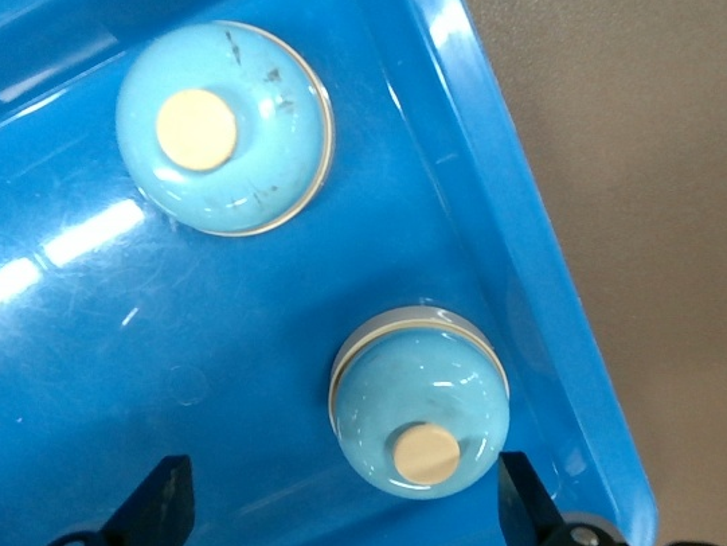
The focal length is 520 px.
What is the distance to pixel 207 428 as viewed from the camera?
200mm

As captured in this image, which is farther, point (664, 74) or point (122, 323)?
point (122, 323)

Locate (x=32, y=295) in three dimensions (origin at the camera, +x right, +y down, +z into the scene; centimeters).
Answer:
(-11.8, 0.8, 18.8)

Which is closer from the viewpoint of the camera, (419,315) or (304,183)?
(304,183)

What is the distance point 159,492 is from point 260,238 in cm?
8.6

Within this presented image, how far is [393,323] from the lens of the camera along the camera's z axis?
17.6 cm

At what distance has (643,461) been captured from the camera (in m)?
0.203

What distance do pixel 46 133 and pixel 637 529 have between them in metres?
0.237

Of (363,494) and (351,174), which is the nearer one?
(351,174)

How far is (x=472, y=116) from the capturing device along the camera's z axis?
0.450 ft

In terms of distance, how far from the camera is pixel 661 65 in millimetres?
165

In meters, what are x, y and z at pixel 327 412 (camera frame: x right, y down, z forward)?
(-0.014, 0.053, 0.198)

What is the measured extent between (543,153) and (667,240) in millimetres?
55

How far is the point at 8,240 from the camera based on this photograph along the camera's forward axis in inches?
7.20

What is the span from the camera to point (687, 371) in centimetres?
19.3

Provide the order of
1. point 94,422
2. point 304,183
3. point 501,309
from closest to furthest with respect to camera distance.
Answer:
point 304,183, point 501,309, point 94,422

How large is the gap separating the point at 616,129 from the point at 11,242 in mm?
211

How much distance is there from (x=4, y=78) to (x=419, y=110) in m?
0.127

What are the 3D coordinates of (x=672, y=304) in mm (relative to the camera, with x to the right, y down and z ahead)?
(113, 12, 186)

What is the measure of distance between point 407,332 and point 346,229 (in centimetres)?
4.1

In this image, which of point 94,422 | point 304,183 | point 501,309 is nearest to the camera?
point 304,183

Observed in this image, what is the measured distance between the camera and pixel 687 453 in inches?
7.95

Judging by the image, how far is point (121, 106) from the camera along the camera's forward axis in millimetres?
141
